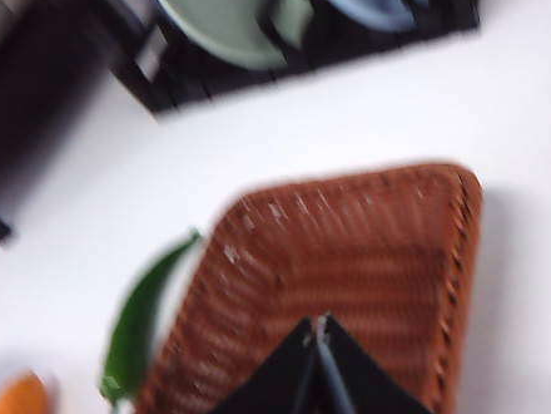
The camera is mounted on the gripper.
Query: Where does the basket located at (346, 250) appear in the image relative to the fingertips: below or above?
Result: In the image, the basket located at (346, 250) is above the fingertips.
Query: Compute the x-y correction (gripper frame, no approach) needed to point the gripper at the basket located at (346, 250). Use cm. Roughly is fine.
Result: Go 2 centimetres right and 9 centimetres down.
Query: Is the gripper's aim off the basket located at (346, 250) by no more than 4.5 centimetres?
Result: no
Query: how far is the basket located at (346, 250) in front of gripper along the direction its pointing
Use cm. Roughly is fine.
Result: The basket located at (346, 250): 27 centimetres.
